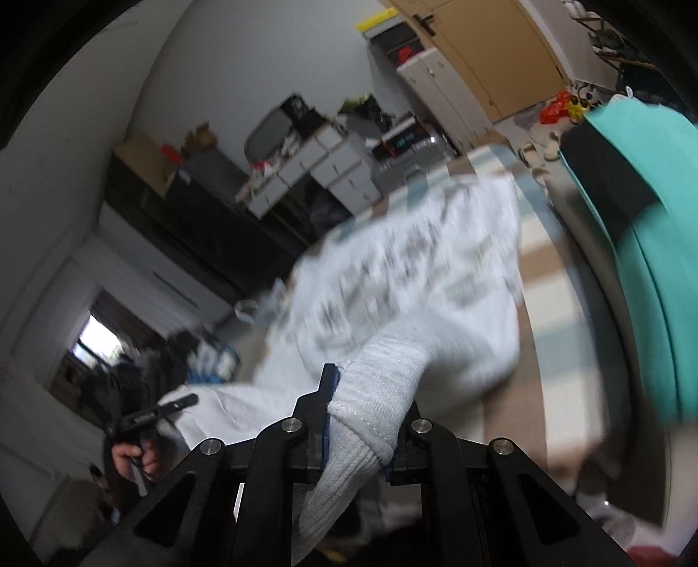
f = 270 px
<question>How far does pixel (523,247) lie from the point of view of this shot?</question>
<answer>1.0 feet</answer>
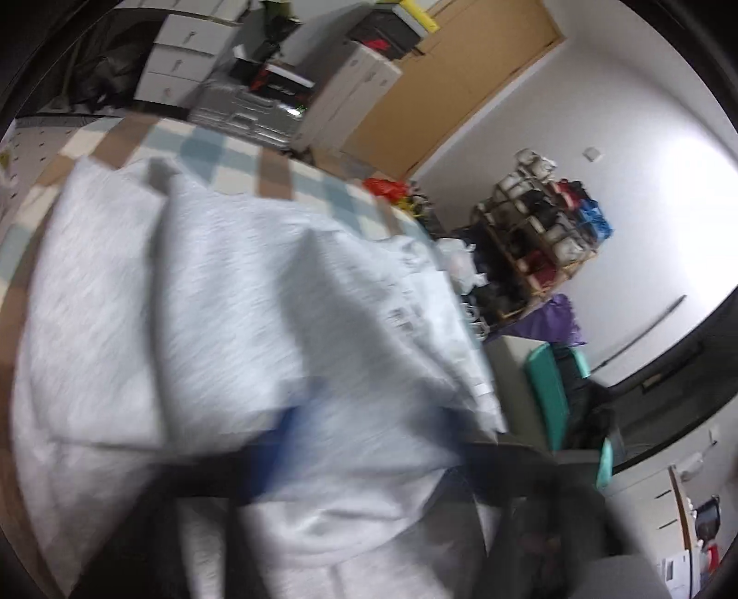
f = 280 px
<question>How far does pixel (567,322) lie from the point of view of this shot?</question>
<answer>3.3 feet</answer>
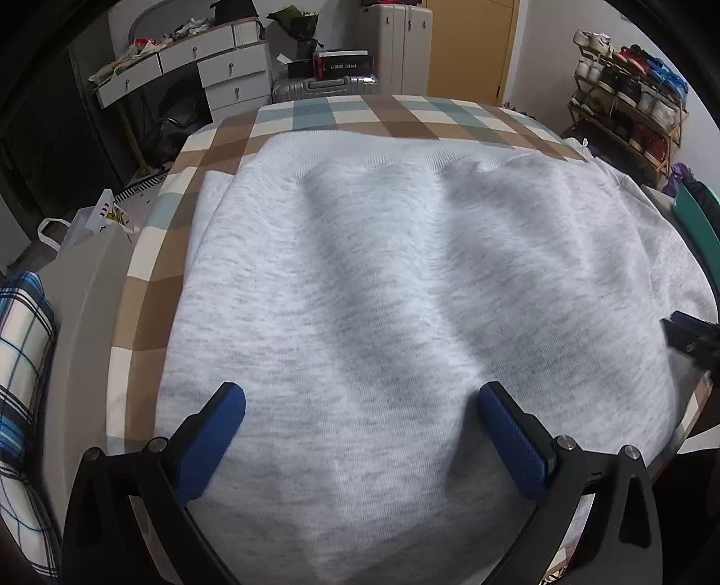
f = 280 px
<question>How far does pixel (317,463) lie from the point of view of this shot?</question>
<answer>0.3 feet</answer>
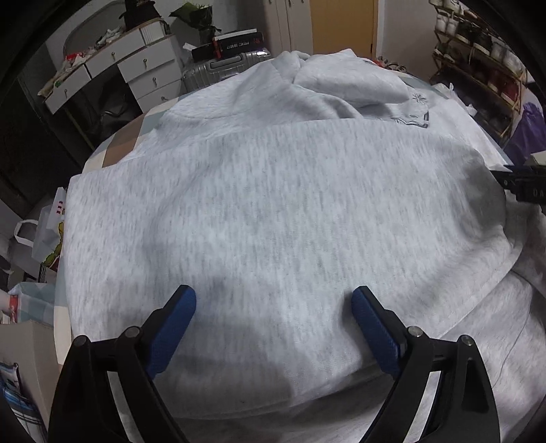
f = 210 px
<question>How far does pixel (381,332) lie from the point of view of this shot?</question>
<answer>0.2 feet</answer>
